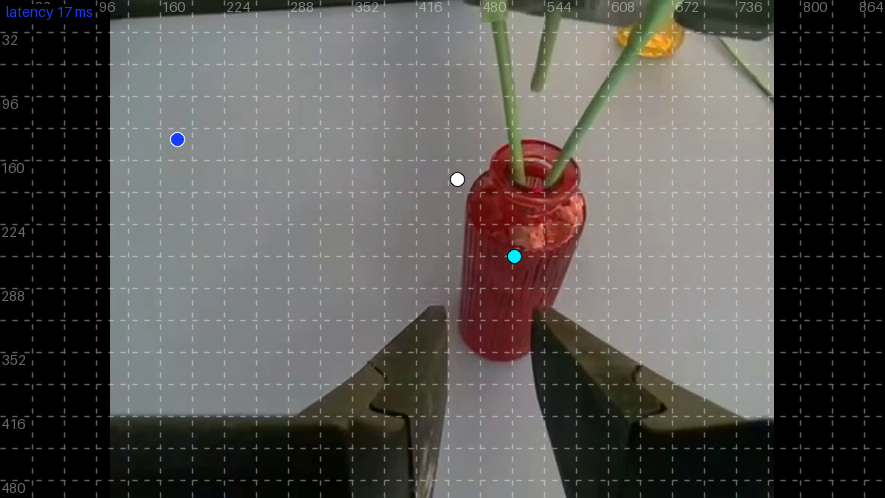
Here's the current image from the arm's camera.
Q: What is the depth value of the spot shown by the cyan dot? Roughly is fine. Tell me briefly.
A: Roughly 18 cm.
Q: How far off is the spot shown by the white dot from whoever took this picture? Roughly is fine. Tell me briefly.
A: 35 cm, roughly.
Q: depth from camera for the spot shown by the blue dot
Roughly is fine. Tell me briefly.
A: 38 cm.
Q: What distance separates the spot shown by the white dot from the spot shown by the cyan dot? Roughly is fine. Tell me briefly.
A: That's roughly 18 cm.
